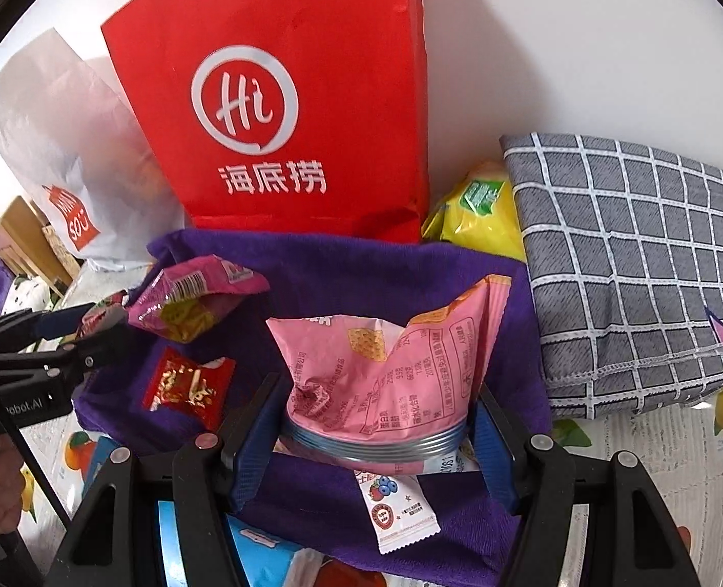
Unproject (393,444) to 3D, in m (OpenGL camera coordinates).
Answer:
(0.009, -0.044, -0.085)

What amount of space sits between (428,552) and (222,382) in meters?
0.176

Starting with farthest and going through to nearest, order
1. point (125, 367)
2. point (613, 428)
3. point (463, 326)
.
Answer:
1. point (125, 367)
2. point (613, 428)
3. point (463, 326)

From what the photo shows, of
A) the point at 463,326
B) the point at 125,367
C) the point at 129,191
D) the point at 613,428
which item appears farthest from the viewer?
the point at 129,191

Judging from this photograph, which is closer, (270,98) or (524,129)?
(270,98)

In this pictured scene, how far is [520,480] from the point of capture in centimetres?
5.8

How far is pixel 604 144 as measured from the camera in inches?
7.68

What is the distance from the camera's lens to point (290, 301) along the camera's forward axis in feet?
0.831

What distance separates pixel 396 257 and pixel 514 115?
17.8 centimetres

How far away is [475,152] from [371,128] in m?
0.149

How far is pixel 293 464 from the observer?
17.6cm

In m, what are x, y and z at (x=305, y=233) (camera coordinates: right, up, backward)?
(-0.046, 0.049, -0.256)

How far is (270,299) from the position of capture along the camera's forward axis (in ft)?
0.844

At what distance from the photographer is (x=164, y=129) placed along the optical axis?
0.633ft

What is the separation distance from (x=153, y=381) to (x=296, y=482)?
0.135 metres

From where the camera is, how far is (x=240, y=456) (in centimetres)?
6.6

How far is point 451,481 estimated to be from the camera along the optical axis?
15.5 cm

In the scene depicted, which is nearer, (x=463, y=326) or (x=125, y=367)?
(x=463, y=326)

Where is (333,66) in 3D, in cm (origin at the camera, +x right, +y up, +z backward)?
(-1.7, 12.8, -14.4)

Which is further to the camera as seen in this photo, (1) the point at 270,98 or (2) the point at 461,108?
(2) the point at 461,108

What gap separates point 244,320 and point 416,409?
0.646ft

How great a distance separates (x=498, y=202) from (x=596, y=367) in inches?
5.72

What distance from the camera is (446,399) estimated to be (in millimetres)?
89
